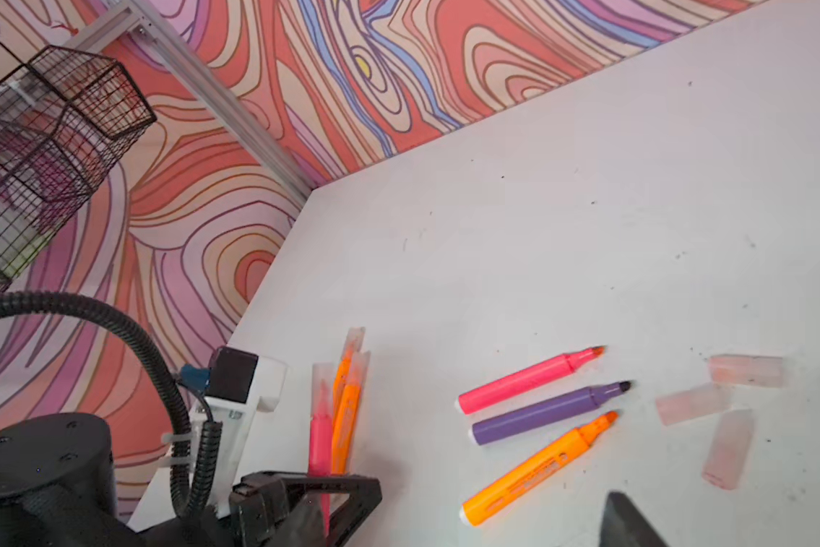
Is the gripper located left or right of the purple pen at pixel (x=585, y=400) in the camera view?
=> left
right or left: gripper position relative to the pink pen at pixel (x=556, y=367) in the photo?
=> left
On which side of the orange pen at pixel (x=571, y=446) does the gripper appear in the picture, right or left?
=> left
